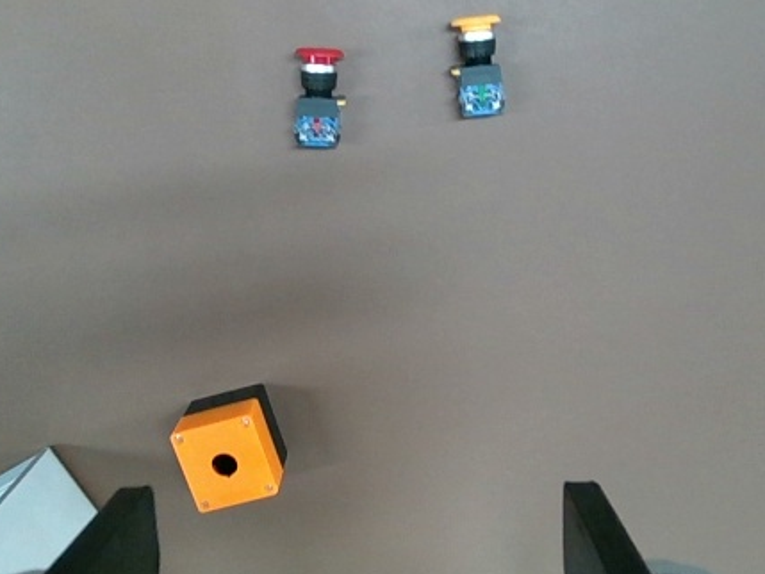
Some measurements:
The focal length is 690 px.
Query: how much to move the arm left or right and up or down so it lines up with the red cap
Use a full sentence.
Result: Relative to where the gripper currently aims, the red cap lies 0.058 m to the left and 0.164 m up.
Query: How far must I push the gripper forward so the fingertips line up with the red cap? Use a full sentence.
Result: The gripper's remaining advance to be level with the red cap is 0.398 m.
